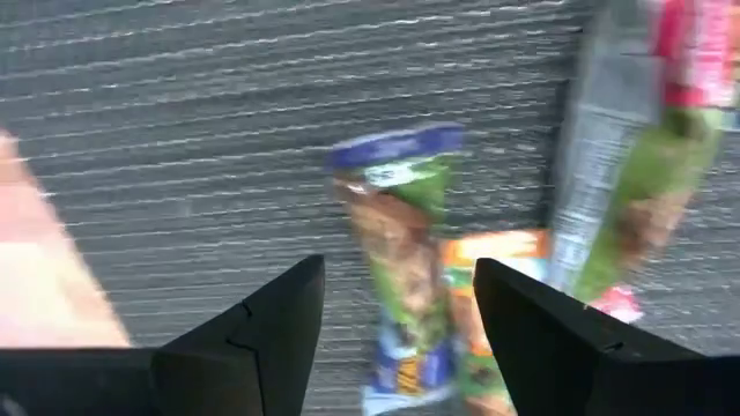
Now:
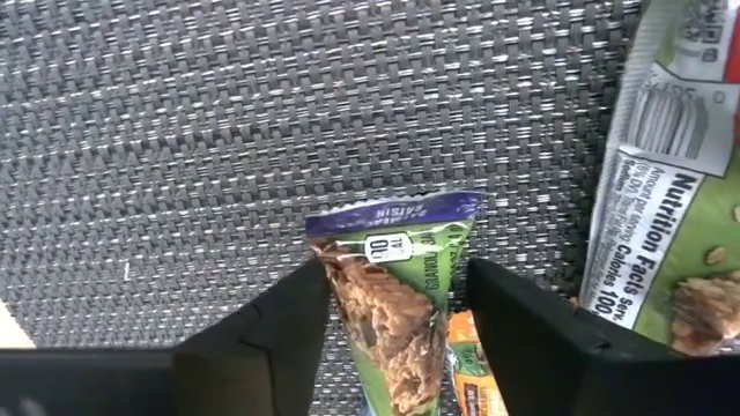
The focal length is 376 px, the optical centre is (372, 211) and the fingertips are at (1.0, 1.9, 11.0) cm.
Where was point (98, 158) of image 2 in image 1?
[151, 111]
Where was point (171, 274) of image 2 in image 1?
[224, 211]
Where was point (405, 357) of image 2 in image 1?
[411, 263]
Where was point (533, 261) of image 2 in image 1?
[507, 185]
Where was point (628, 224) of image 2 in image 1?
[587, 162]
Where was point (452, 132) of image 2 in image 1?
[443, 75]
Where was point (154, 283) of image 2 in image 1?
[209, 219]
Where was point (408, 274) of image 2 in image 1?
[410, 196]
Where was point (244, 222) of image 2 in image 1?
[282, 165]
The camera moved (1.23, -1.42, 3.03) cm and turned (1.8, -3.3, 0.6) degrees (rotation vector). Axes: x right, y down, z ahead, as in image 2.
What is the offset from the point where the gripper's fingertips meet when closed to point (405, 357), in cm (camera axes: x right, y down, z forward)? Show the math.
Match in image 1: (411, 263)
Lens distortion: small
Corrected for the turn = (411, 263) rotated by (-1.8, 3.3, -0.6) degrees = (434, 275)
Disparity in y = 275 - 357 = -82 px
Pixels from centre = 275 - 211 = 64 px
Depth = (focal length × move down - pixels from centre × move ahead) / disparity = (376 × (-1.42) - 64 × 3.03) / (-82) = (-533.92 - 193.92) / (-82) = -727.84 / (-82) = 8.9 cm
Right of the camera = (x - centre x) × depth / focal length = (405 - 372) × 8.9 / 376 = 0.8 cm
Down from the camera = (y - centre y) × depth / focal length = (357 - 211) × 8.9 / 376 = 3.5 cm
From the fingertips = (right, down, depth) - fingertips = (0.8, 3.5, 8.9) - (1.0, 1.9, 11.0) = (-0.2, 1.6, -2.1) cm
Between the fingers? yes
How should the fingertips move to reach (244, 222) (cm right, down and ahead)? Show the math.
Match in image 1: (282, 165)
Lens distortion: small
Corrected for the turn = (282, 165) rotated by (-1.8, 3.3, -0.6) degrees = (304, 178)
Disparity in x = 304 - 244 = 60 px
Pixels from centre = 304 - 372 = -68 px
Depth = (focal length × move right - pixels from centre × move ahead) / disparity = (376 × 1.23 - (-68) × 3.03) / 60 = (462.48 - (-206.04)) / 60 = 668.52 / 60 = 11.1 cm
Right of the camera = (x - centre x) × depth / focal length = (244 - 372) × 11.1 / 376 = -3.8 cm
Down from the camera = (y - centre y) × depth / focal length = (222 - 211) × 11.1 / 376 = 0.3 cm
From the fingertips = (right, down, depth) - fingertips = (-3.8, 0.3, 11.1) - (1.0, 1.9, 11.0) = (-4.8, -1.6, 0.1) cm
Between the fingers? maybe
